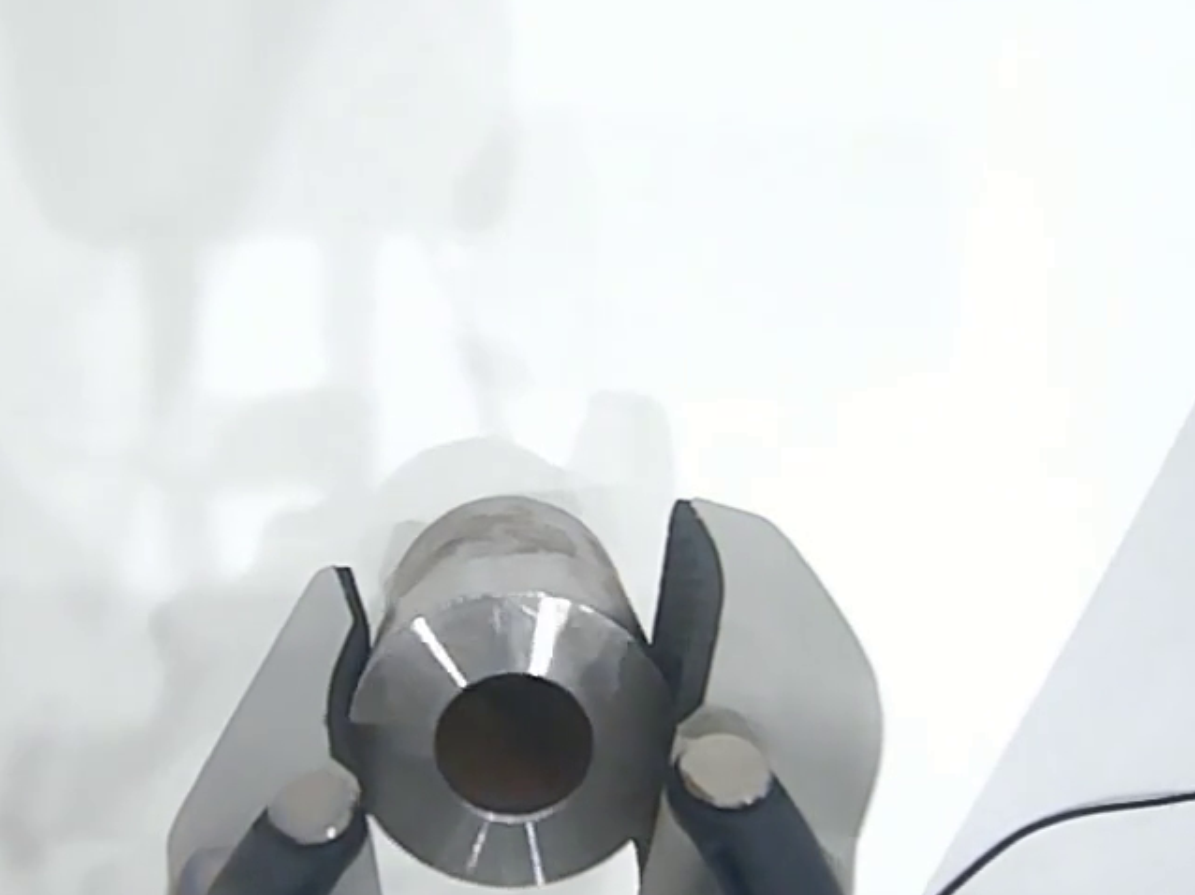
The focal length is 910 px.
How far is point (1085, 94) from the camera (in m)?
0.141
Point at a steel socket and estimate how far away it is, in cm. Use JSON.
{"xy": [504, 710], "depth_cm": 10.1}
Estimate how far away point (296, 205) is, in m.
0.132
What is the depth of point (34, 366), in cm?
13.4
